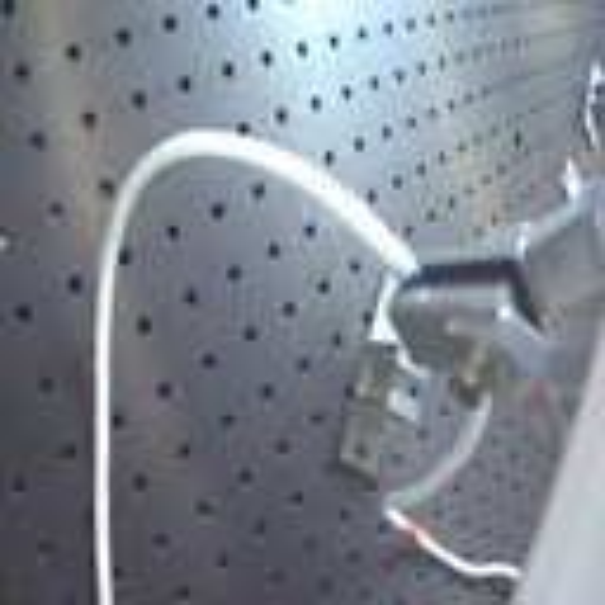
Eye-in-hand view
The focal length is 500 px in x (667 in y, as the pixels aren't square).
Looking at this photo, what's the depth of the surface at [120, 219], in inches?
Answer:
Approximately 6.7 inches.
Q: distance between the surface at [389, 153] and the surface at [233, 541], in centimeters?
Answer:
Approximately 19.7 centimeters.
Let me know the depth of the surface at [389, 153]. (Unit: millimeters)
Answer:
Approximately 307 millimeters.
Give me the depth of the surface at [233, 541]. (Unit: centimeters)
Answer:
Approximately 24.4 centimeters.
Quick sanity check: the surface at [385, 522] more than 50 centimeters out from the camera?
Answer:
No.
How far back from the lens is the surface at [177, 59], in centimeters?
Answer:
Approximately 22.4 centimeters.
